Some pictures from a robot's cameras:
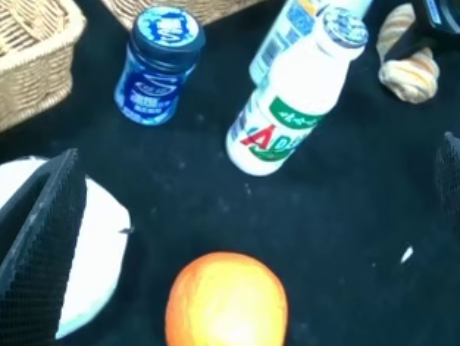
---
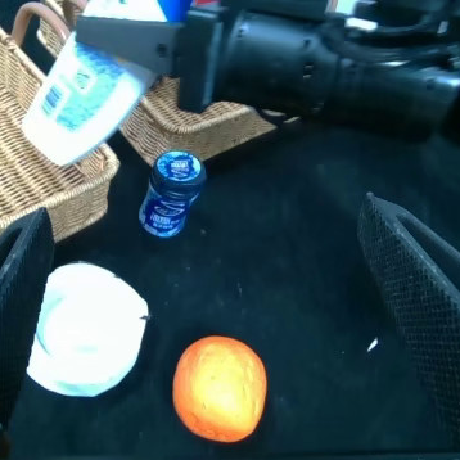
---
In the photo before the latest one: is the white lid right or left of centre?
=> right
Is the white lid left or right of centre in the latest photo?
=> left
